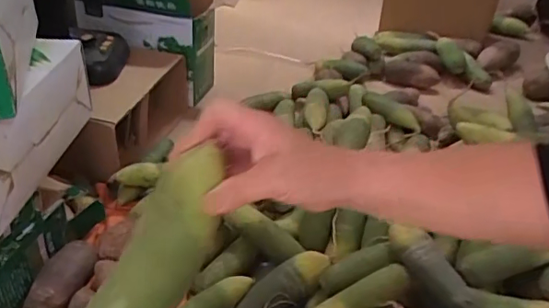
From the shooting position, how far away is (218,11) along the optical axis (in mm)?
1393

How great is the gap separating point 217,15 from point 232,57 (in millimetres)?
315

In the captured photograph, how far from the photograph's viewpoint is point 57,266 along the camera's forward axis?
2.868 ft

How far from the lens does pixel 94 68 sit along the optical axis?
1.229 metres

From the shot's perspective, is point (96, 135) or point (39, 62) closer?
point (39, 62)

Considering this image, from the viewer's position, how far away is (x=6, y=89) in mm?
594

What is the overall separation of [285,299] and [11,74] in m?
0.544

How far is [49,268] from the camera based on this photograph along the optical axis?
0.871 m

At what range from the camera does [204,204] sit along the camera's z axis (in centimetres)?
37.6

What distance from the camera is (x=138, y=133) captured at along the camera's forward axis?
4.203 feet

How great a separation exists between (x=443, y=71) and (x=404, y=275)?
38.11 inches

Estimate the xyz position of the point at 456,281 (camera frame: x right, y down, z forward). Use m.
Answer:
(0.279, 0.200, 0.879)

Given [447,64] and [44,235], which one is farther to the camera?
[447,64]

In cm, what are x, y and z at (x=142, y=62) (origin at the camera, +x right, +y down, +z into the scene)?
(-33.5, -23.1, 130.4)

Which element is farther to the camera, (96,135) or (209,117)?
(96,135)

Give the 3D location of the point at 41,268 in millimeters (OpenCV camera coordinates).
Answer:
(-409, 201, 883)

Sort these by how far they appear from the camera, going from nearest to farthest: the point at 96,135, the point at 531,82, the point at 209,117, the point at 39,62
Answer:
1. the point at 209,117
2. the point at 39,62
3. the point at 96,135
4. the point at 531,82

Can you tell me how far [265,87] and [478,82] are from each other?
660 millimetres

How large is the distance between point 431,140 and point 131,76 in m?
0.726

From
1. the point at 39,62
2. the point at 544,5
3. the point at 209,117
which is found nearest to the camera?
the point at 209,117

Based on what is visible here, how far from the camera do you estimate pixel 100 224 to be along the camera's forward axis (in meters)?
1.050

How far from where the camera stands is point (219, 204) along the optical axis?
0.379 meters

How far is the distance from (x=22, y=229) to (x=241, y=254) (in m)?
0.387
